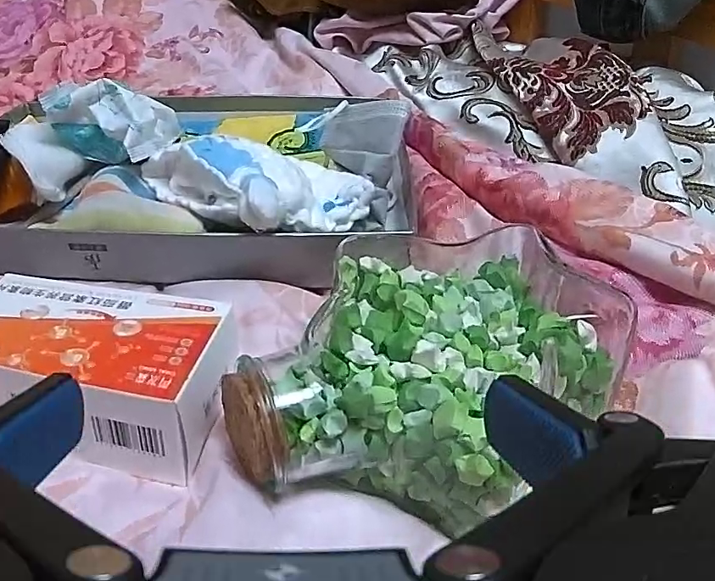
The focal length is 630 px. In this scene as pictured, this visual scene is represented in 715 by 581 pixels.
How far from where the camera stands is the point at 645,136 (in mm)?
396

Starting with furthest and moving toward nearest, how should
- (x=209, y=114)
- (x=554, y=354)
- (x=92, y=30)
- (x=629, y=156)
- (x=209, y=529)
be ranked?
(x=92, y=30)
(x=209, y=114)
(x=629, y=156)
(x=554, y=354)
(x=209, y=529)

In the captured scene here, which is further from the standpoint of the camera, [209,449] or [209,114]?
[209,114]

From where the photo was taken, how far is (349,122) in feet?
1.346

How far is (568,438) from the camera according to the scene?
101 mm

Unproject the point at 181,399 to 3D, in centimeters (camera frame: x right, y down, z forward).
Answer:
(-6.5, 4.1, 22.5)

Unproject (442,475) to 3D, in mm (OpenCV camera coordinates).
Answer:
(32, 69, 225)

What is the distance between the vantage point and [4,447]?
0.092 meters

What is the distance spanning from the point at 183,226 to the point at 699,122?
35.7cm

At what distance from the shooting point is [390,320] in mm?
268

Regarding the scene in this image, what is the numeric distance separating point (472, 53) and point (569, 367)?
46.9 cm

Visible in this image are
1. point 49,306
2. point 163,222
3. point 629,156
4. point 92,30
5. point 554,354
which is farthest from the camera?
point 92,30

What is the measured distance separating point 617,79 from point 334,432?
1.210 feet

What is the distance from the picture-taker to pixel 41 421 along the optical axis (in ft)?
0.343

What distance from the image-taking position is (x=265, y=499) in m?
0.232

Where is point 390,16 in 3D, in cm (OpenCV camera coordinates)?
(4.2, -30.2, 65.3)

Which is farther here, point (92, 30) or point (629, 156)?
point (92, 30)

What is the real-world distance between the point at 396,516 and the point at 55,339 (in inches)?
6.27

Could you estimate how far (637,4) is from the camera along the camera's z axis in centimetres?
45.5

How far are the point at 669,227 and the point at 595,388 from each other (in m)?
0.130

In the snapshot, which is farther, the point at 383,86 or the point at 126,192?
the point at 383,86

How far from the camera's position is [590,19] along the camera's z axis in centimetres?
50.0

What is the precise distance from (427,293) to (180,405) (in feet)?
0.393
